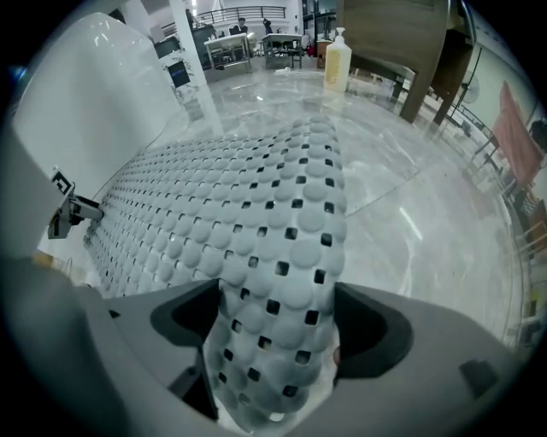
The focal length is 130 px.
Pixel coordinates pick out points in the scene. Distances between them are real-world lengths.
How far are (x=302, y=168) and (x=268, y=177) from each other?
3.9cm

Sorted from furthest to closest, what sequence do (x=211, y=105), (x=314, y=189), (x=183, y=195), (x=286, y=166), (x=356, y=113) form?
(x=211, y=105)
(x=356, y=113)
(x=183, y=195)
(x=286, y=166)
(x=314, y=189)

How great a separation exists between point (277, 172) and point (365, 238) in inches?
4.60

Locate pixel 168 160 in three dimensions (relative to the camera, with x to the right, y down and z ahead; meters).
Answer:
(-0.228, -0.126, 0.219)

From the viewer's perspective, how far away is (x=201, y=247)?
0.120 m

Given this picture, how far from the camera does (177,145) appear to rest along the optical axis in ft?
0.813

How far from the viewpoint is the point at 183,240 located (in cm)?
12.7

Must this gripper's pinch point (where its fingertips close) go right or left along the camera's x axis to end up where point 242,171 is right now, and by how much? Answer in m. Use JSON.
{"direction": "left", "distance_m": 0.035}

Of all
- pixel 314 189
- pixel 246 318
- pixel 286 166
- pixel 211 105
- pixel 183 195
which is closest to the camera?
pixel 246 318

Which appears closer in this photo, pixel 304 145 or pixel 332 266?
pixel 332 266

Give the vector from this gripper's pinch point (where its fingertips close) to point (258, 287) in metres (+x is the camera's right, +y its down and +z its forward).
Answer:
(-0.005, -0.001, -0.016)

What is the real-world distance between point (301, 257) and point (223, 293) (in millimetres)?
81

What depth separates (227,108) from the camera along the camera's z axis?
0.341 meters

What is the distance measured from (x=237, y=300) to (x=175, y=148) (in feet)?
1.146

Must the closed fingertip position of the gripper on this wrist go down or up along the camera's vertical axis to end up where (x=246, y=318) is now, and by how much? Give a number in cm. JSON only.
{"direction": "down", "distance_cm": 2.3}

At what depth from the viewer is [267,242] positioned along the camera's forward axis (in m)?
0.106

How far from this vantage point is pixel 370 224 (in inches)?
4.71

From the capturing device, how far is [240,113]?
0.298 meters

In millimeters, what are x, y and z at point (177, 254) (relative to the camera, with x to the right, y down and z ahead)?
(-106, 39, 119)

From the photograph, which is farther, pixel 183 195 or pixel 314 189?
pixel 183 195

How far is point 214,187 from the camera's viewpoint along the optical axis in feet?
0.517

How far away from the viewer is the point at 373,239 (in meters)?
0.112

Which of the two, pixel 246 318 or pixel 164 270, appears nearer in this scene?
pixel 246 318

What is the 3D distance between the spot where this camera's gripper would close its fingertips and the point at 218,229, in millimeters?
69

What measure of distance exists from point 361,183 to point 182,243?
0.229 metres

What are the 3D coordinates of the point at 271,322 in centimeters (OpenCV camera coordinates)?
(-0.2, 7.3, 7.7)

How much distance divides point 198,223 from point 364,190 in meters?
0.202
